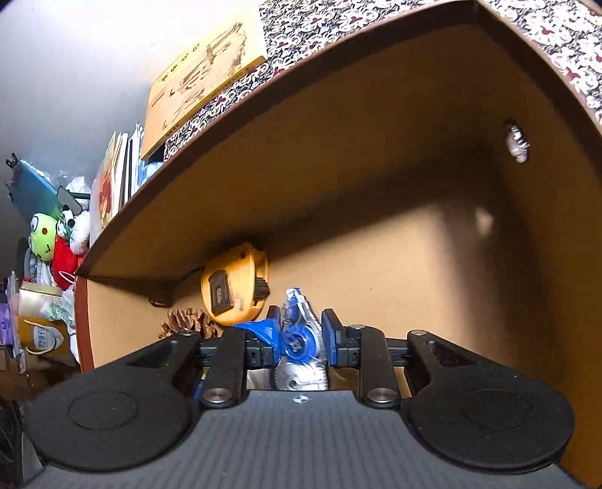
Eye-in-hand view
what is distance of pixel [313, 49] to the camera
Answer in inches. Close to 8.8 in.
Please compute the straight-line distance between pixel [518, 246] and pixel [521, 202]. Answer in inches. I'd say 1.0 in.
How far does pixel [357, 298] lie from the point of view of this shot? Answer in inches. About 6.6 in from the camera.
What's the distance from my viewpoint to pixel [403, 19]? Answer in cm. It's 6.3 cm away.
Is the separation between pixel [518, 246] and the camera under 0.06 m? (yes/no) No
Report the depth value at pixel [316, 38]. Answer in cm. Depth: 22.5 cm.
